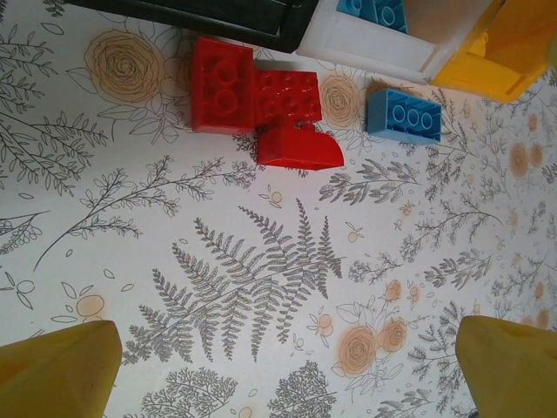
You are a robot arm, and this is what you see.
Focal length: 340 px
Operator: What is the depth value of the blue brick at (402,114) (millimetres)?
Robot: 260 mm from the camera.
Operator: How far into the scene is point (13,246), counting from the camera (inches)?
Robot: The camera is 6.3 in from point (13,246).
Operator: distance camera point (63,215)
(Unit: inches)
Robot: The depth is 6.7 in.
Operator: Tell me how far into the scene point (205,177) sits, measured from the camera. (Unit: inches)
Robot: Approximately 8.1 in.
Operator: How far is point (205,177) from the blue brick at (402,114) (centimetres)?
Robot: approx 15.8 cm
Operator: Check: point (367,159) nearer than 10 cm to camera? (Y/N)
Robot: N.
